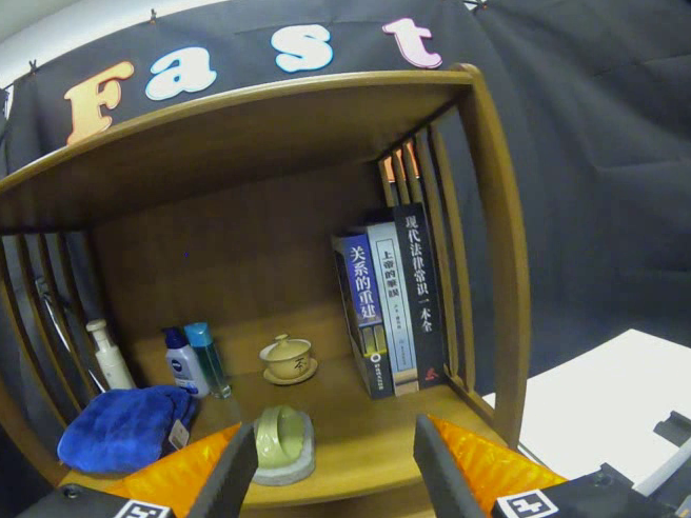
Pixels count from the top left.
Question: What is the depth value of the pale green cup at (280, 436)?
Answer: 31.6 centimeters

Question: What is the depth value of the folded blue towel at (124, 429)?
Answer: 32.0 centimeters

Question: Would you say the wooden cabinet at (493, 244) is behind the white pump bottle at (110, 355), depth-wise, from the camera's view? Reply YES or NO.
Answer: NO

